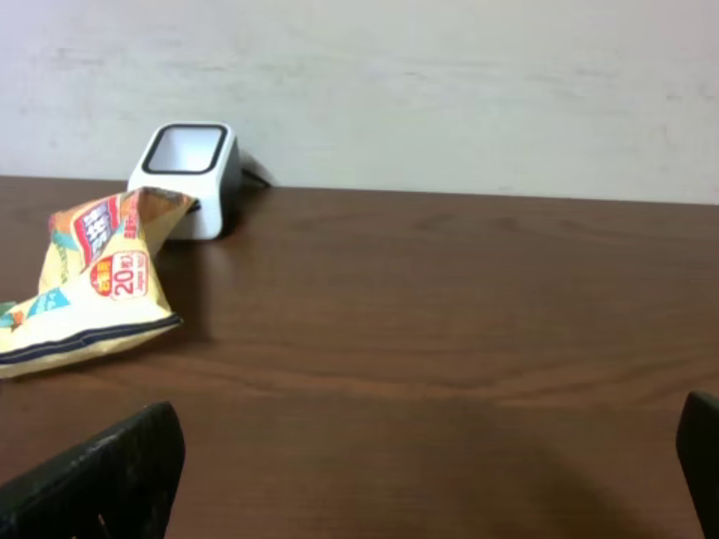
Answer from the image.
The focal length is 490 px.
| estimated depth of the yellow snack bag at 99,309 | 12 inches. |
| the yellow snack bag at 99,309 side relative to gripper (left/right) | Left. |
